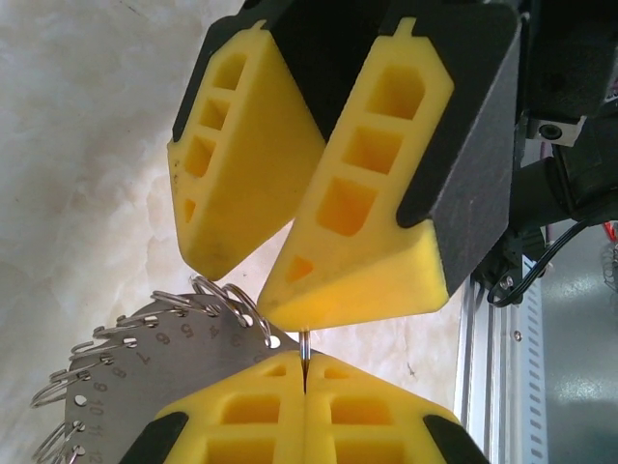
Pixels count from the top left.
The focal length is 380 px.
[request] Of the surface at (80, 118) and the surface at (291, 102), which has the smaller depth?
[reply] surface at (291, 102)
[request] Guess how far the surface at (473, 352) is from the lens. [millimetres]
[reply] 314
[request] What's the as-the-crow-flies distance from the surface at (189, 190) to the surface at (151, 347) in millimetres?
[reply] 50
